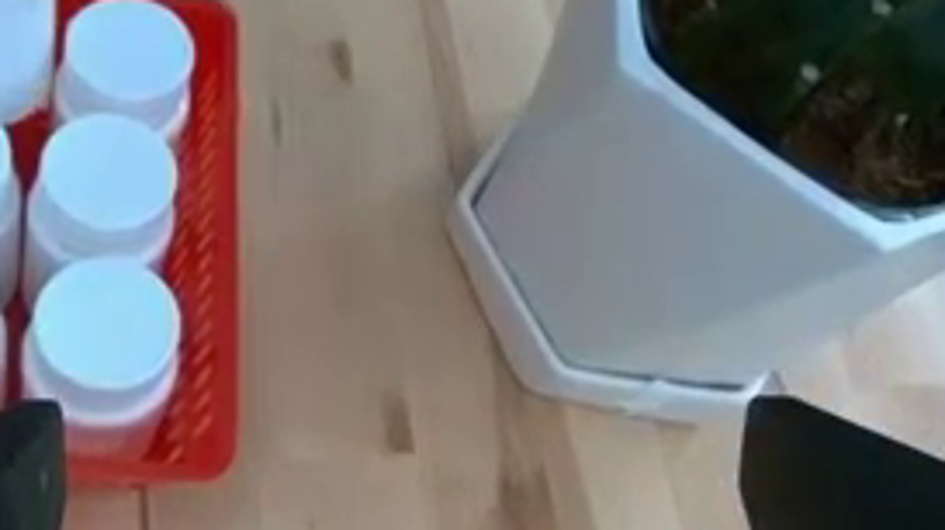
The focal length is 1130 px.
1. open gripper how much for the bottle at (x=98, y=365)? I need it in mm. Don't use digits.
thirty-seven millimetres
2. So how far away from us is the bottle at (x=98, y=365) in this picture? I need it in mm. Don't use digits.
two hundred sixty-seven millimetres
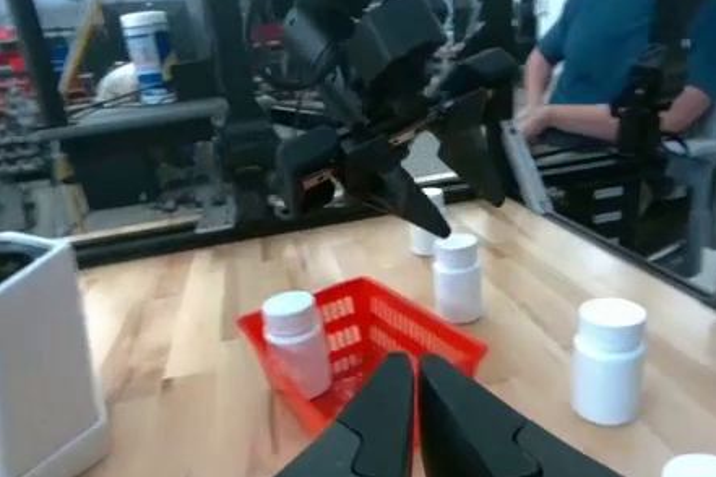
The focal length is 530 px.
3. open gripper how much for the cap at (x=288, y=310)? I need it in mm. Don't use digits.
thirty-six millimetres
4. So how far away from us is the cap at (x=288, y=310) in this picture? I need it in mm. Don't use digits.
three hundred fifty-nine millimetres
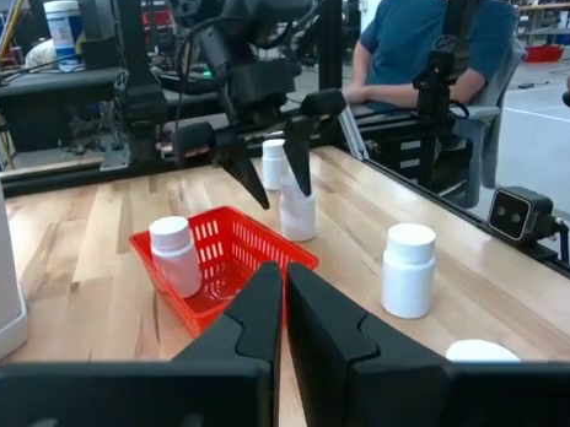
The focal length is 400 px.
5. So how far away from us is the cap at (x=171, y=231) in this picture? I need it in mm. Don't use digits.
three hundred fifty-six millimetres
